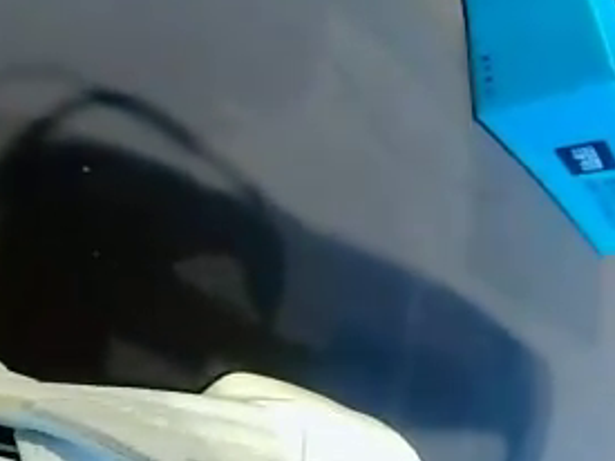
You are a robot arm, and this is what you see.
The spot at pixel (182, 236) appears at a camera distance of 20.9 cm.
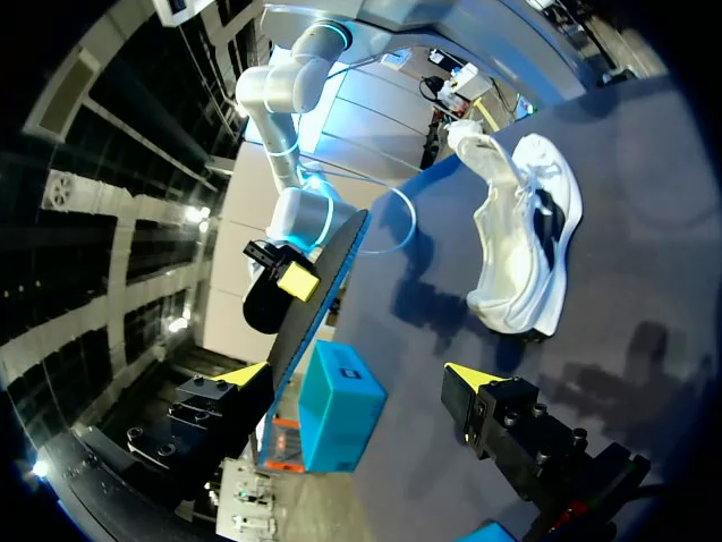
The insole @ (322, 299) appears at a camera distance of 15.9 cm.
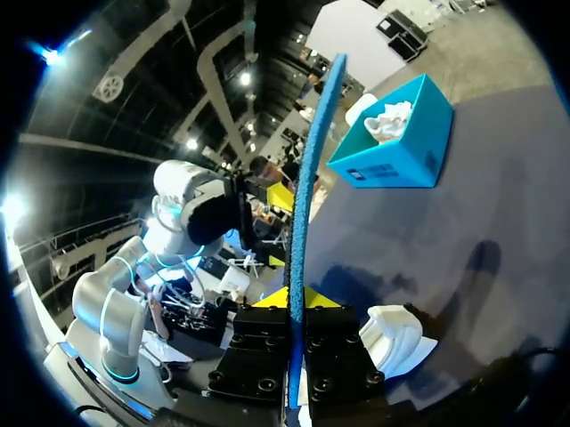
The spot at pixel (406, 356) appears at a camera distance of 16.2 cm.
